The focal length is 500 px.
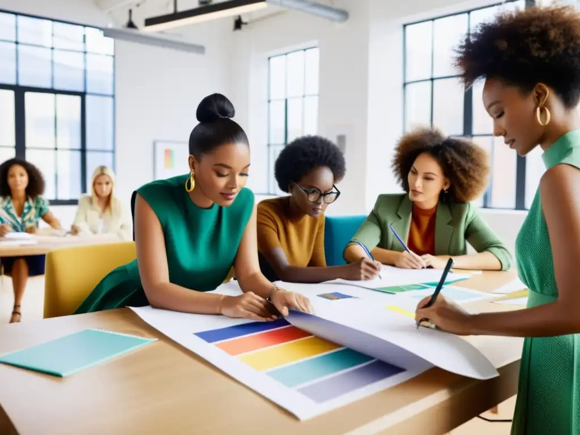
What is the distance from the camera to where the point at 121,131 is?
7562mm

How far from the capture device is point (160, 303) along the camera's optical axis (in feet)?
4.45

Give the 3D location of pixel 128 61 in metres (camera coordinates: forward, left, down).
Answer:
(7.54, 2.43, -2.36)

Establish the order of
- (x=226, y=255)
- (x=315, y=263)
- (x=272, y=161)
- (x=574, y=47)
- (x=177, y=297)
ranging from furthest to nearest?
1. (x=272, y=161)
2. (x=315, y=263)
3. (x=226, y=255)
4. (x=177, y=297)
5. (x=574, y=47)

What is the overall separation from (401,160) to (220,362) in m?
1.93

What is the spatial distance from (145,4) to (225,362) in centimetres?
785

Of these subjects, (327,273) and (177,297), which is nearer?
(177,297)

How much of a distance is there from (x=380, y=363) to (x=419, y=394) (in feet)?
0.43

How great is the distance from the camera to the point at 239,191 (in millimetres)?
1664

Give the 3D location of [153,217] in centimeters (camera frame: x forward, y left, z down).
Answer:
(152, 41, 0)

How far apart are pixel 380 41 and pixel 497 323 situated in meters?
5.84

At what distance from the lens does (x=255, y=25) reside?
8.16 meters

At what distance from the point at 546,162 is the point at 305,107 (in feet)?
22.9

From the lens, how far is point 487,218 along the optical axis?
5.36 metres

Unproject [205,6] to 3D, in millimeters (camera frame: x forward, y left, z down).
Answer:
(4789, 812, -2024)

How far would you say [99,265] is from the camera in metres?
1.83

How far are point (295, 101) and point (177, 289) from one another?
696 centimetres

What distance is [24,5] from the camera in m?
6.71

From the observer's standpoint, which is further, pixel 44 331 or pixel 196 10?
pixel 196 10

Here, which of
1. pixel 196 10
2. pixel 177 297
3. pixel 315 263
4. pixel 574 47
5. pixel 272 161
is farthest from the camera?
pixel 272 161

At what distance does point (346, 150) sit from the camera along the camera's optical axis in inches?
255

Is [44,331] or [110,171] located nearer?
[44,331]

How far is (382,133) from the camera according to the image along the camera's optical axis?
20.9ft
